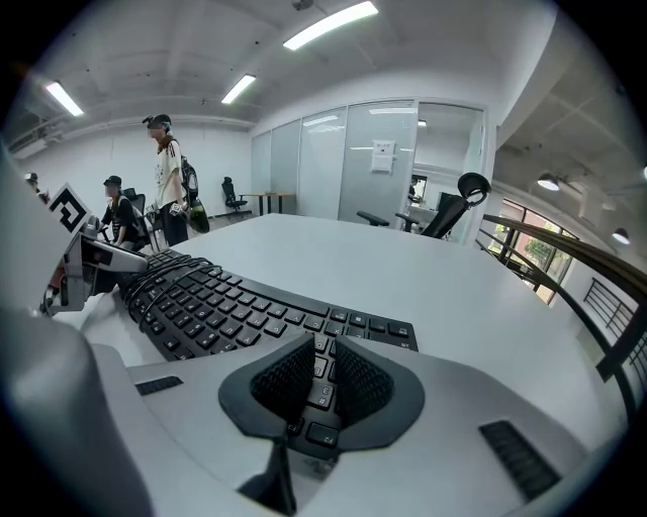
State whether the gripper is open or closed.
Partly open
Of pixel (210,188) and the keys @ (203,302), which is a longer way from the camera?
pixel (210,188)
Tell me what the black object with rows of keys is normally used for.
Typing on a computer
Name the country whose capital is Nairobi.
Nairobi is the capital of Kenya.
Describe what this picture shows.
A wide-angle view from a gripper shows a black keyboard with a coiled cable on a white table, in a bright office with people on the left and an office chair behind the table.
